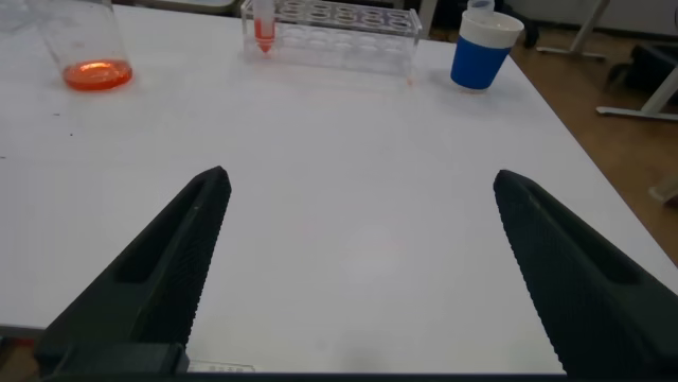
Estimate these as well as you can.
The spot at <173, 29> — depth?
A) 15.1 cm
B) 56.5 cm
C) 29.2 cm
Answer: B)
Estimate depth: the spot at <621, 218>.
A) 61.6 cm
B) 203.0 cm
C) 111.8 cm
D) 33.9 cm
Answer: D)
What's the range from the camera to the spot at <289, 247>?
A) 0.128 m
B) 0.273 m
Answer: B)
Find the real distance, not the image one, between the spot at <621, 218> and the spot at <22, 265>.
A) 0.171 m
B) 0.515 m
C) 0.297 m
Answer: B)
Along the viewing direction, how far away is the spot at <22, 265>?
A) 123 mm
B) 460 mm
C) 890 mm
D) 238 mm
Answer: D)
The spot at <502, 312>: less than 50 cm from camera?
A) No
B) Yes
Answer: B)
